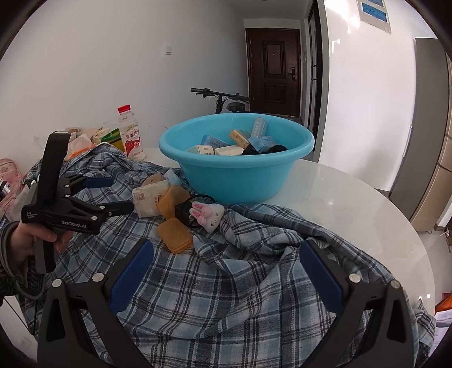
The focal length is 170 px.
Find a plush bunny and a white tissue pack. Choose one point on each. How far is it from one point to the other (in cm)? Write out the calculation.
Plush bunny: at (209, 214), depth ≈ 25.1 cm
White tissue pack: at (147, 199), depth ≈ 29.7 cm
Gap across the image ≈ 12.1 cm
Depth gap = 29.7 - 25.1 = 4.6 cm
Total distance = √(gap across the image² + depth gap²) = √(12.1² + 4.6²) = 12.9 cm
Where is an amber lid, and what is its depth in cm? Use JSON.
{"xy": [175, 236], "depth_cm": 25.3}
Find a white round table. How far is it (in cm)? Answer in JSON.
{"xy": [353, 204], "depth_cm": 30.2}
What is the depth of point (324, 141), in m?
1.318
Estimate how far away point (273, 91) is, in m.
3.427
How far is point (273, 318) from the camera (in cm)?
15.9
